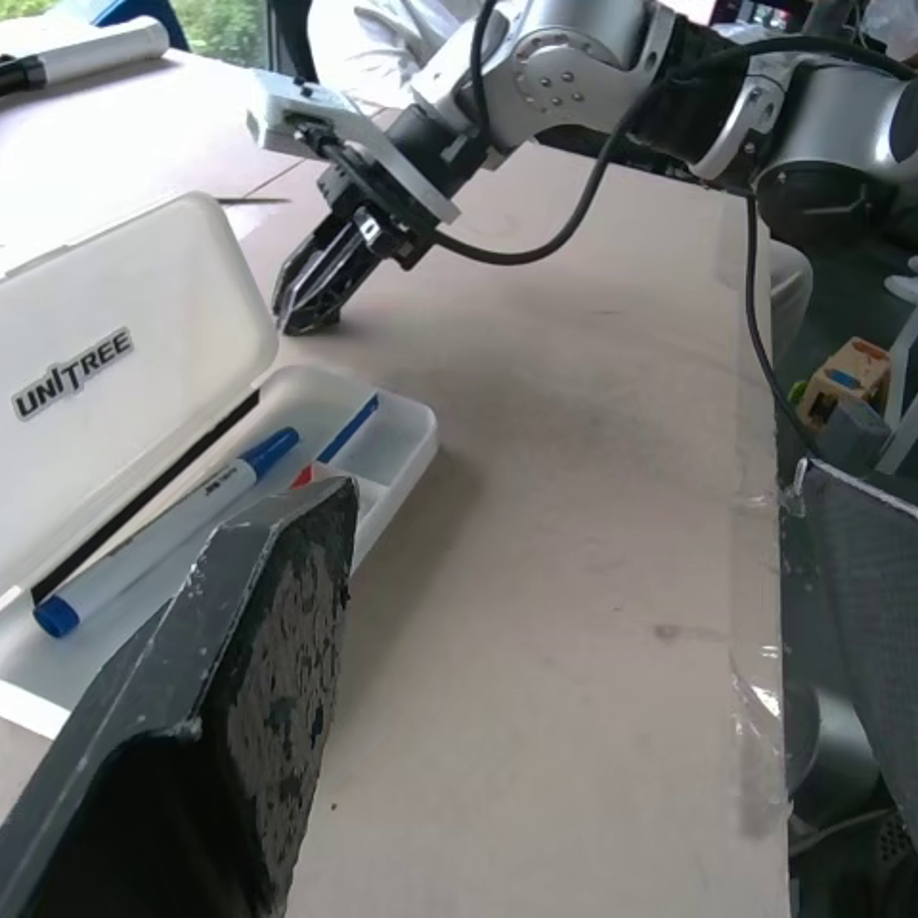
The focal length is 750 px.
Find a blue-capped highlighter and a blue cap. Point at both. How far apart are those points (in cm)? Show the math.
Blue-capped highlighter: pixel (85, 593), depth ≈ 24.7 cm
Blue cap: pixel (276, 444), depth ≈ 31.9 cm
Gap in the image plane ≈ 6.6 cm
Depth gap = 31.9 - 24.7 = 7.2 cm
Straight-line distance = √(gap in the image plane² + depth gap²) = √(6.6² + 7.2²) = 9.8 cm
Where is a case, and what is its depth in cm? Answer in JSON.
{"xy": [81, 387], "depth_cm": 26.4}
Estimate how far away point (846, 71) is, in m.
0.322
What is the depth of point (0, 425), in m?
0.238
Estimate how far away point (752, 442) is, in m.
0.391
